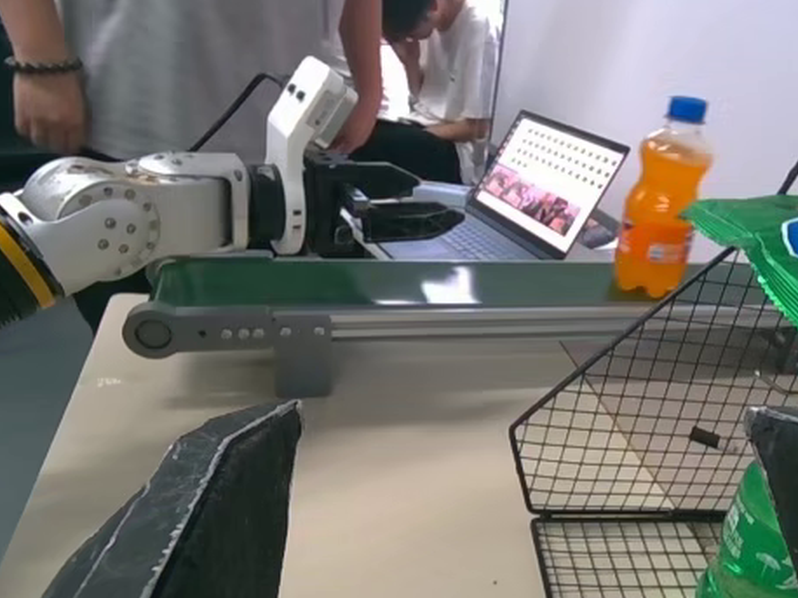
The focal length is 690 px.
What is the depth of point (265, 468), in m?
0.084
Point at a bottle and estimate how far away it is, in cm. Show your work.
Location: (650, 260)
Edge pixels: (643, 287), (689, 98)
Span in pixels = sqrt((689 - 643)**2 + (287 - 98)**2) = 195 px
True span ~ 15.0 cm
Distance = focal length * true span / span in pixels = 690 * 15.0 / 195 = 53.1 cm
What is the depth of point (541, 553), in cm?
38.6
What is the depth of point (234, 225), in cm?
41.3
